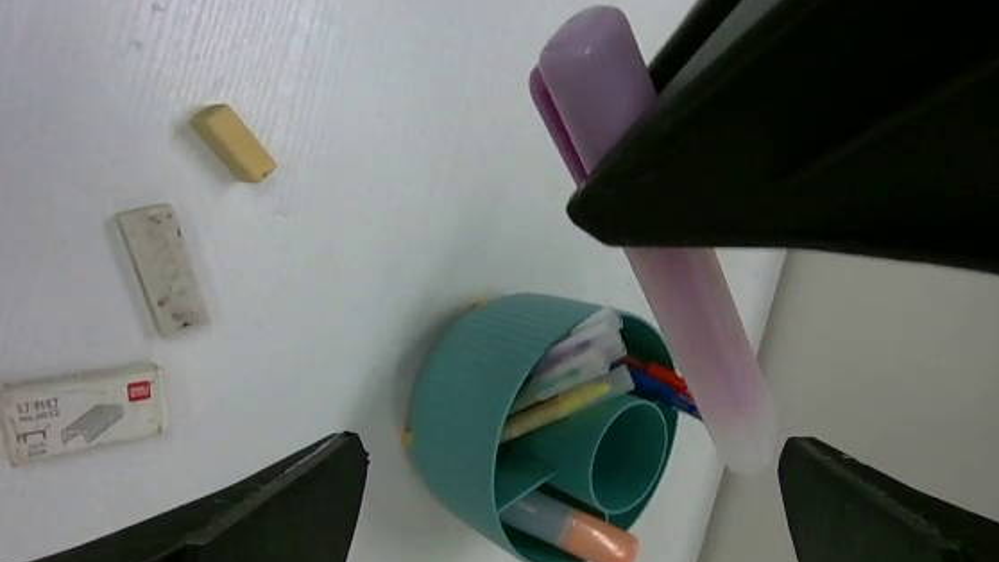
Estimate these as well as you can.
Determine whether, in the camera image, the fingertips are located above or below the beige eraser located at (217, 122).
below
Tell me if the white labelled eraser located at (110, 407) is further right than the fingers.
no
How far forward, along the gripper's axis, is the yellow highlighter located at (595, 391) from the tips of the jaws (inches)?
5.4
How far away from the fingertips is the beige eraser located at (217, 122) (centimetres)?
22.7
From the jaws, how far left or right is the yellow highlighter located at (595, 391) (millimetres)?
right by 13
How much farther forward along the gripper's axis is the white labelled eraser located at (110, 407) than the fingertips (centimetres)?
8.7
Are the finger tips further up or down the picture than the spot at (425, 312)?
down
